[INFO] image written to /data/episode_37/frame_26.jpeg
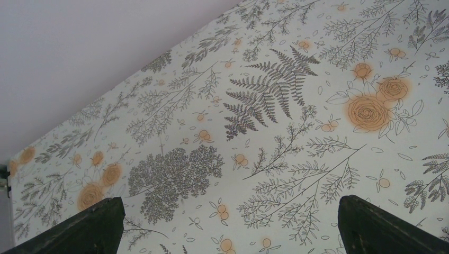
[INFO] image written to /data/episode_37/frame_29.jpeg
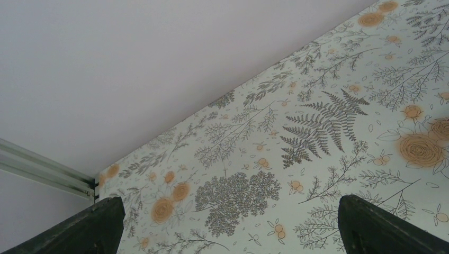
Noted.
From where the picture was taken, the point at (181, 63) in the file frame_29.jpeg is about 0.393 meters away.
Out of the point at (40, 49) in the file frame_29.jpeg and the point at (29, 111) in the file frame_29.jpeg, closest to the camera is the point at (40, 49) in the file frame_29.jpeg.
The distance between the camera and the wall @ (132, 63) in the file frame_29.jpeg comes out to 0.363 meters.
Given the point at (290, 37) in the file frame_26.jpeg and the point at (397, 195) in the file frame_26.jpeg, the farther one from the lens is the point at (290, 37) in the file frame_26.jpeg.
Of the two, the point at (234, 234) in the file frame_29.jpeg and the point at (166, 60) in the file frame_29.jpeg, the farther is the point at (166, 60) in the file frame_29.jpeg.
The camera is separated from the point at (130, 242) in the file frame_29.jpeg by 0.354 meters.
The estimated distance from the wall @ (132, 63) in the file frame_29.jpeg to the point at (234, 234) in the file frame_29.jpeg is 0.297 meters.
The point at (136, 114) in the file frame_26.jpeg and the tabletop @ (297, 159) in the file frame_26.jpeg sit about 0.236 meters from each other.
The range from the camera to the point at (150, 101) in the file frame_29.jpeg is 0.422 meters.
